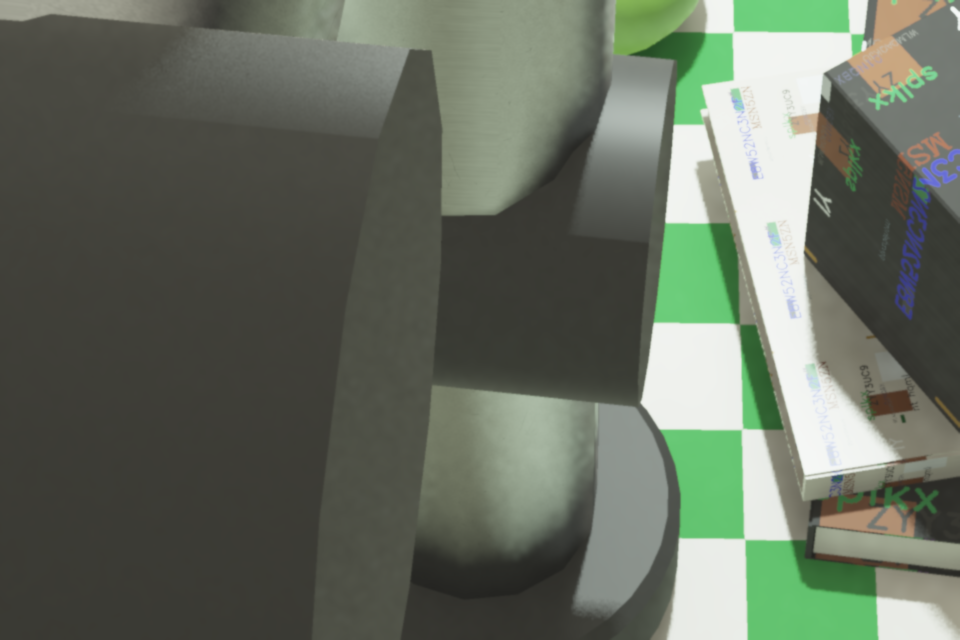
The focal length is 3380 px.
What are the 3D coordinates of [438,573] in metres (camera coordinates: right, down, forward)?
(-0.012, 0.073, 0.977)

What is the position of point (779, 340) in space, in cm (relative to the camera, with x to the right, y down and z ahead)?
(9.2, 0.6, 103.3)

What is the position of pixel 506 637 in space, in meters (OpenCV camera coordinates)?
(0.008, 0.092, 0.978)

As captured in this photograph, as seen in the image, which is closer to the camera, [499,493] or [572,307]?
[572,307]

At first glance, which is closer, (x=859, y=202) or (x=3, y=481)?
(x=3, y=481)

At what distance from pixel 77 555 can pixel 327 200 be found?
1.66 inches

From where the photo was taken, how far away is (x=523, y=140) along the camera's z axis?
2.704 feet

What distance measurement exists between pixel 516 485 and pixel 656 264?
8.2 centimetres

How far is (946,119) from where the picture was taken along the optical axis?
0.963 m

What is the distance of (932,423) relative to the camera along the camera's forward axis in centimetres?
101.6

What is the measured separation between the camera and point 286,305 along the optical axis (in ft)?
1.062

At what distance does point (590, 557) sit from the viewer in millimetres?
992

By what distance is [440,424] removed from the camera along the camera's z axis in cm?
90.7

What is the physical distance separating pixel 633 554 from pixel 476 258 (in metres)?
0.180

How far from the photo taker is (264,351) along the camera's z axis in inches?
12.72

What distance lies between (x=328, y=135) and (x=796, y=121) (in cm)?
75.5

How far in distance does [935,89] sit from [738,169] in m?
0.113

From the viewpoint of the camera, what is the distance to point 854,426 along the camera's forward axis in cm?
101.6

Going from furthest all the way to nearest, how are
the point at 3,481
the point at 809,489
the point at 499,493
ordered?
the point at 809,489
the point at 499,493
the point at 3,481

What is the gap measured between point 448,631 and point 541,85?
22.2cm

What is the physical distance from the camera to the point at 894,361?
102.8cm

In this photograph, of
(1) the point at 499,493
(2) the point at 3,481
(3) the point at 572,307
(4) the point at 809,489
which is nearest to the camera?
(2) the point at 3,481
